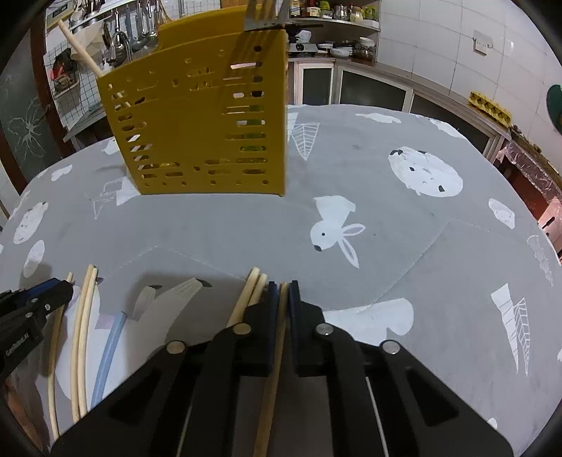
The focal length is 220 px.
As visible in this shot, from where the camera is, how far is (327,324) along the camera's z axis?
0.082 meters

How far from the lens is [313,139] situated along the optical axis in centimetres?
23.3

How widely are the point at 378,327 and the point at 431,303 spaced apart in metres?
0.045

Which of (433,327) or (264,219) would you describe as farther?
(264,219)

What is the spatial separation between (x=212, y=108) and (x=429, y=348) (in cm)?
21.1

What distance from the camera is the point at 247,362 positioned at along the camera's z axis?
6.5cm

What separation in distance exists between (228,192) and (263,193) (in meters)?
0.031

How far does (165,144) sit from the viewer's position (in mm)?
146

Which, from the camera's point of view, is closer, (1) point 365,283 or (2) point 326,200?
(1) point 365,283

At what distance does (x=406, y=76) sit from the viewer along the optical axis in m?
0.808

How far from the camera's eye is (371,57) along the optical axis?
47.35 inches

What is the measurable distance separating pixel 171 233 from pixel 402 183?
0.214 m

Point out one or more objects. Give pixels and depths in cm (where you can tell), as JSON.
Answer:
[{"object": "grey cloth", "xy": [421, 246], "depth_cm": 14.3}, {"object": "pale blue stick", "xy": [108, 351]}]

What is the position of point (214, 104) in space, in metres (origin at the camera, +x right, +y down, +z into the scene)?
(-0.045, -0.085, 0.123)

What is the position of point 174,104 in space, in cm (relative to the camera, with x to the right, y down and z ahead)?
(-7.6, -8.9, 12.1)

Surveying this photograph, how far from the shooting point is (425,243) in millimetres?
144

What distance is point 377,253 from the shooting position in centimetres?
14.1

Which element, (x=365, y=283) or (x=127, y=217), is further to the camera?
(x=127, y=217)
